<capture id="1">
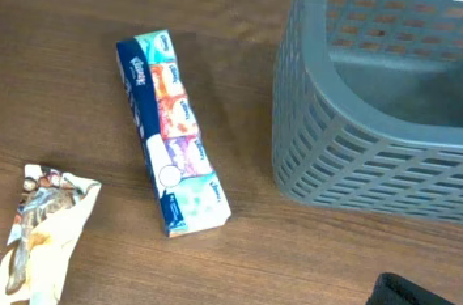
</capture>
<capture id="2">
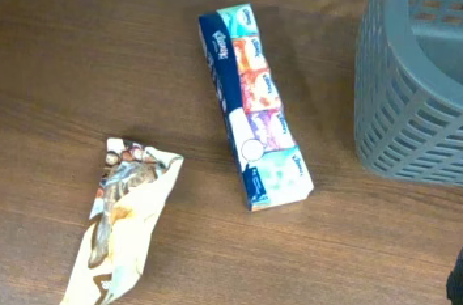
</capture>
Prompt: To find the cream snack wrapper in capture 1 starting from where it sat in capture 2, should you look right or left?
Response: left

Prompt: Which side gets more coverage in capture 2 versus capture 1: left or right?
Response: left

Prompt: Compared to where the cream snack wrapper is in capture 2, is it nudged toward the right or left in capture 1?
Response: left

